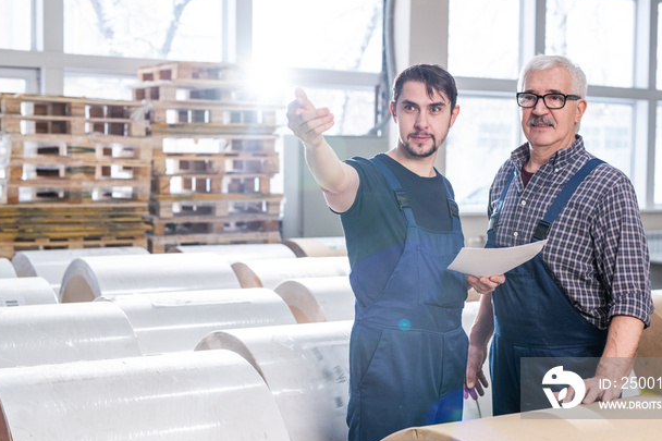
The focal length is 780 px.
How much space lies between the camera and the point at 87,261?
4113mm

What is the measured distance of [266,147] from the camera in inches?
253

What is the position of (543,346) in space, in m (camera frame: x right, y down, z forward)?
(0.70, 0.41, 2.54)

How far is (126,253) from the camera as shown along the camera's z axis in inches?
213

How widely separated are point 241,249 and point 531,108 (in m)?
3.31

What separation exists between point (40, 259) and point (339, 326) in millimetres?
2659

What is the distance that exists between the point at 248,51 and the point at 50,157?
2881 mm

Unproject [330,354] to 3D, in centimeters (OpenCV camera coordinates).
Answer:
(0, 48, 278)

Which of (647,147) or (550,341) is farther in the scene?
(647,147)

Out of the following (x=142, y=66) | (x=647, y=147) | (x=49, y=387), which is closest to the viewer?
(x=49, y=387)

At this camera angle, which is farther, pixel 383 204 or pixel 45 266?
pixel 45 266

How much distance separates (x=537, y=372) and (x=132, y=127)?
423 centimetres

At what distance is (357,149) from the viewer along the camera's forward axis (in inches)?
315

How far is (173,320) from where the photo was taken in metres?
3.33

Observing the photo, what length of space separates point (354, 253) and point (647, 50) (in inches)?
368

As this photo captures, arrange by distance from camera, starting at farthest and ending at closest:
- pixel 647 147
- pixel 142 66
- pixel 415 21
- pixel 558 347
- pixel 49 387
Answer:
pixel 647 147 > pixel 415 21 > pixel 142 66 > pixel 558 347 > pixel 49 387

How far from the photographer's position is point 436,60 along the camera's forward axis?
8.38 meters

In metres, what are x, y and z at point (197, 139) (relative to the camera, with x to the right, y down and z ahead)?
(-1.05, -0.63, 6.20)

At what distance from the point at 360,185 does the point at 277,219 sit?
13.8 ft

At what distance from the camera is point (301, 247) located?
19.4 ft

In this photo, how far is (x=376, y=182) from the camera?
7.62 feet

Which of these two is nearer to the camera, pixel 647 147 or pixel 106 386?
pixel 106 386

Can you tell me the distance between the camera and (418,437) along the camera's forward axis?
6.15 feet
